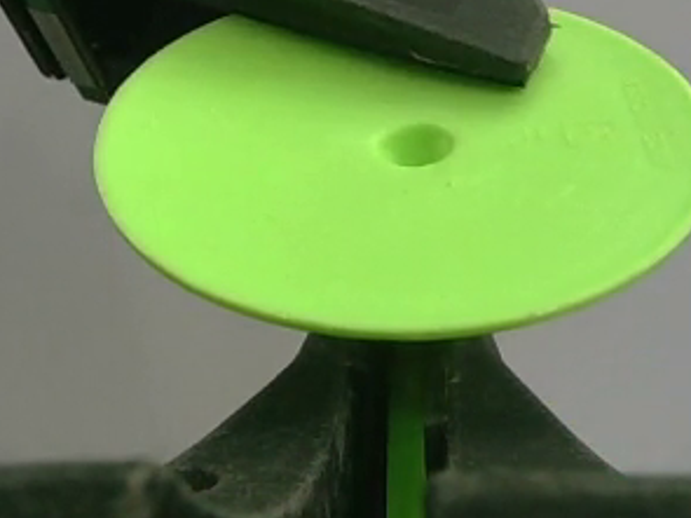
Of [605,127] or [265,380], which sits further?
[265,380]

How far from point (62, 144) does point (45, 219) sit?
0.05 m

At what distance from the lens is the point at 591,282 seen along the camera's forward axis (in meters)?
0.08

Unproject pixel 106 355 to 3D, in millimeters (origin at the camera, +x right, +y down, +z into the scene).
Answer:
(-168, 67, 683)

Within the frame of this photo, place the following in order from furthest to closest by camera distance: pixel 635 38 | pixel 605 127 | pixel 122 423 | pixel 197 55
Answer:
1. pixel 122 423
2. pixel 635 38
3. pixel 197 55
4. pixel 605 127

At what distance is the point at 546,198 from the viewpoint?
0.09 m

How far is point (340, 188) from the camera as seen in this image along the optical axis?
9.8cm

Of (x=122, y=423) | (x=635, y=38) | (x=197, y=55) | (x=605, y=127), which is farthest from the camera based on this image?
(x=122, y=423)

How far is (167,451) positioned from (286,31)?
63.7cm

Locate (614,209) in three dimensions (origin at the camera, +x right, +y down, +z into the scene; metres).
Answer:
(0.027, -0.005, 0.091)

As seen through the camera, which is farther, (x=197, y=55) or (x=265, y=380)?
(x=265, y=380)

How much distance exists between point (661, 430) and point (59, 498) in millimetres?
879

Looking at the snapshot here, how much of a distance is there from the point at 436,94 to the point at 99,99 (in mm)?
81

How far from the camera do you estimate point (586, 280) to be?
83 mm

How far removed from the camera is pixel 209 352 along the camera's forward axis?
2.296ft

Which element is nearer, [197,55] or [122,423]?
[197,55]

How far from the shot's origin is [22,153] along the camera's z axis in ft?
1.97

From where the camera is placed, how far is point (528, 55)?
4.54 inches

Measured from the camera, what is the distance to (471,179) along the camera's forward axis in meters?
0.10

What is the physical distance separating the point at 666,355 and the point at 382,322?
0.78 m

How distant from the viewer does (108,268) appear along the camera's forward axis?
0.65 meters

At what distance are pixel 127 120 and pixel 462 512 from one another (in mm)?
86

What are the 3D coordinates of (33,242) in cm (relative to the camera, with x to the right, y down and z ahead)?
(-20.3, -1.2, 63.2)
